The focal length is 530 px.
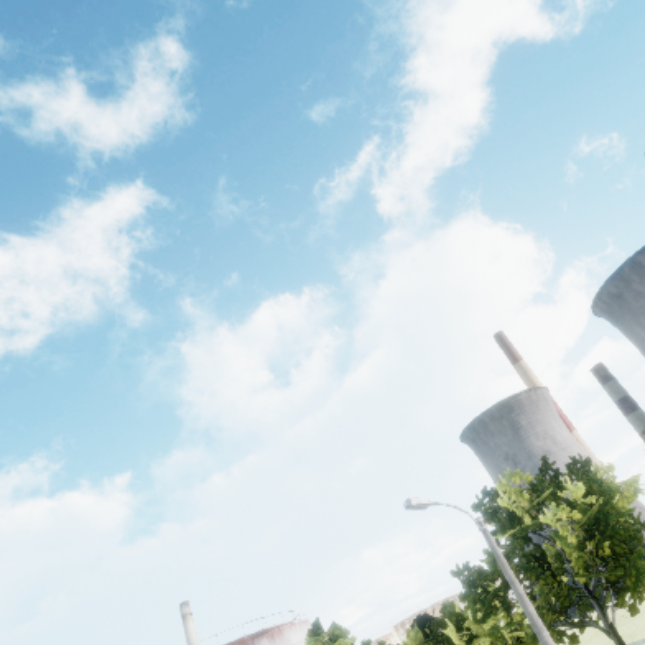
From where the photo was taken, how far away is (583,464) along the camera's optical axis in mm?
21560

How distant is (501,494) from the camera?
824 inches

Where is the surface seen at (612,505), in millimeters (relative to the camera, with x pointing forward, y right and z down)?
(19820, 11378, 7268)

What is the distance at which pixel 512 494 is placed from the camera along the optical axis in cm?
2094

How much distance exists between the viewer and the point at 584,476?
67.8 ft

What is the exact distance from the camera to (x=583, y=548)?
18.9 m

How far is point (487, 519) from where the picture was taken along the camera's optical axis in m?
22.6

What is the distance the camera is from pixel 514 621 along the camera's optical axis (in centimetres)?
1923

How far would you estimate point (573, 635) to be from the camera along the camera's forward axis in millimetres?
19252

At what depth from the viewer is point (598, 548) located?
1752cm

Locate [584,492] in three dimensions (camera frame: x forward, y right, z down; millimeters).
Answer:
(21245, 10992, 7218)
